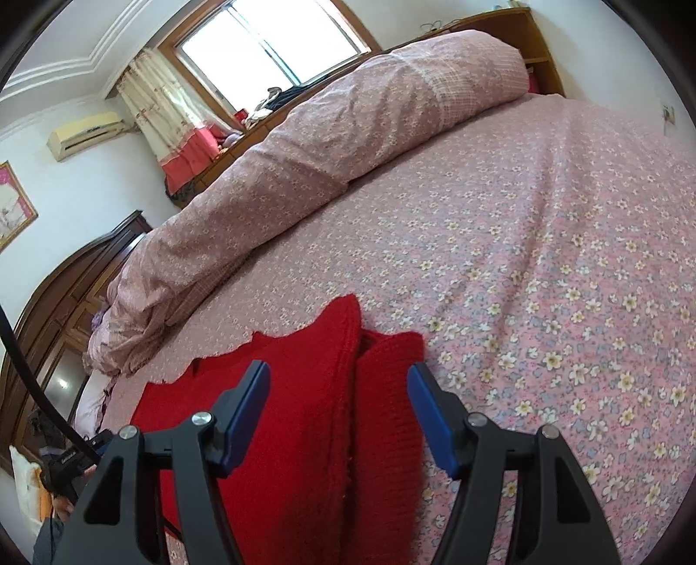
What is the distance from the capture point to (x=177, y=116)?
65.27 inches

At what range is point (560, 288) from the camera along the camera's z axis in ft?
0.414

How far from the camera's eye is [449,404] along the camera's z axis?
0.273 feet

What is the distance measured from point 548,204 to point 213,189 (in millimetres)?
498

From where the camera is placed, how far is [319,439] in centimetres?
13.9

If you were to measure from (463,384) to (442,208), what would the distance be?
191 millimetres

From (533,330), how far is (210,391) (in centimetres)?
32.4

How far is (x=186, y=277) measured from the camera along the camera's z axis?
0.455 m

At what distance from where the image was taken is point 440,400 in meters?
0.086

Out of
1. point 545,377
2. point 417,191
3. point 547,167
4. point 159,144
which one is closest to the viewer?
point 545,377

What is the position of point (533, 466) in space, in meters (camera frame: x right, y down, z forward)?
(0.063, 0.054, 0.054)

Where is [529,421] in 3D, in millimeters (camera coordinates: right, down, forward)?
(98, 63, 98)

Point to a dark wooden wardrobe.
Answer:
[65, 296]

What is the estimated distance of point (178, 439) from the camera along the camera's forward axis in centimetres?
6.2

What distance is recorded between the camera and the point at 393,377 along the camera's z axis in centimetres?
14.7

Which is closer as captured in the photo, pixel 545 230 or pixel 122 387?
pixel 545 230

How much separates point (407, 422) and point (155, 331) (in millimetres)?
638

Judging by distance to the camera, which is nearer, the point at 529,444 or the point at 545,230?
the point at 529,444
